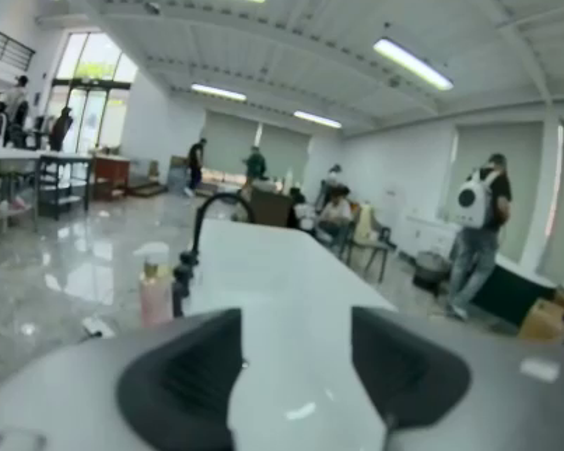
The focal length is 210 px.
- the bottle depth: 0.30 m.
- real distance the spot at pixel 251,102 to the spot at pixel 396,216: 4.20 m.
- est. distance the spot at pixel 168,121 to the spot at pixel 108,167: 2.06 m.
